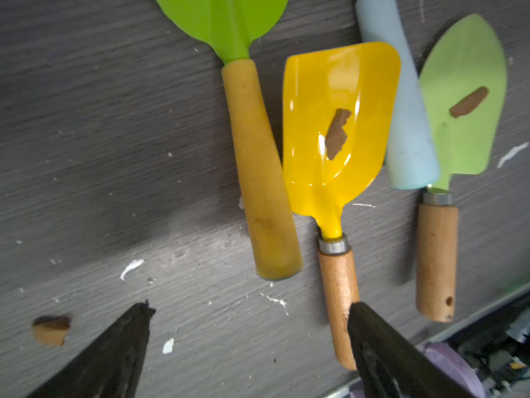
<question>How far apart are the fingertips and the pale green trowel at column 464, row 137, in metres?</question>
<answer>0.189 m from the fingertips.</answer>
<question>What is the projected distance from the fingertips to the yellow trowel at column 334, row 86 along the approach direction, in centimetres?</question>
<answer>Roughly 6.0 cm ahead of the tips.</answer>
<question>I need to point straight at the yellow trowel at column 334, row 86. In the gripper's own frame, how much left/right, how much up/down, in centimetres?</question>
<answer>It's 4.5 cm right and 8.2 cm up in the gripper's frame.</answer>
